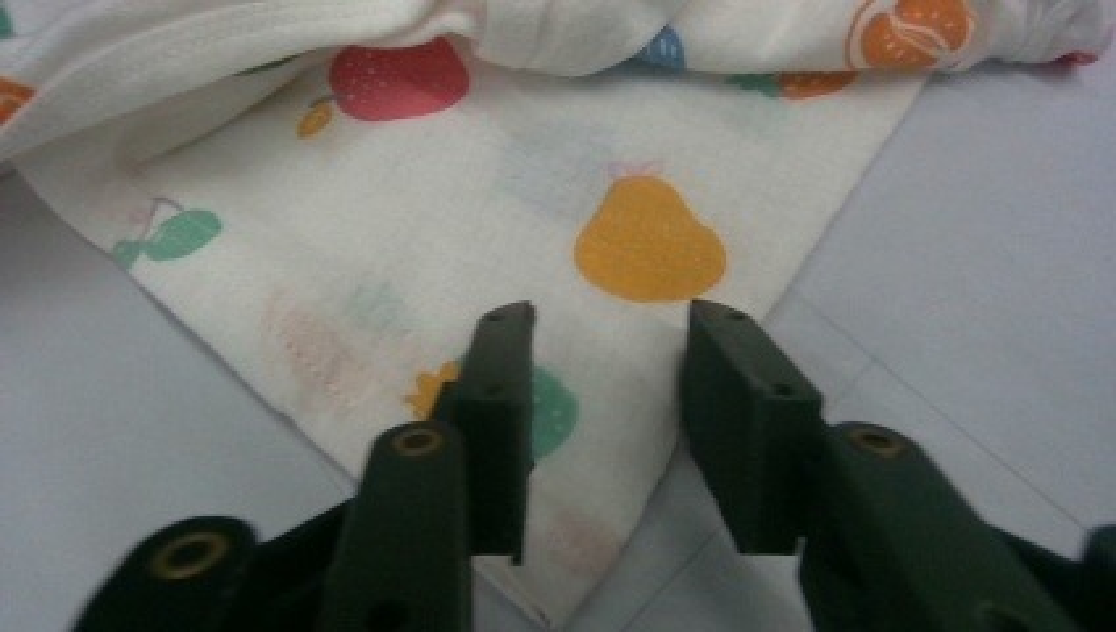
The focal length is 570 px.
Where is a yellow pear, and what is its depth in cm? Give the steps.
Location: (648, 243)
Edges: (607, 291), (689, 209)
Size in the image = √((689 - 607)² + (291 - 209)²) = 116 px
Actual size ≈ 2.7 cm
Distance = focal length · actual size / size in the image = 570 · 2.7 / 116 = 13.3 cm
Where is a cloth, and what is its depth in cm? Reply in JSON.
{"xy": [435, 225], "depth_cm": 13.0}
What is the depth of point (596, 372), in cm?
11.6
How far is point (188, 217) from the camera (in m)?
0.134
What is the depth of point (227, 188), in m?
0.136
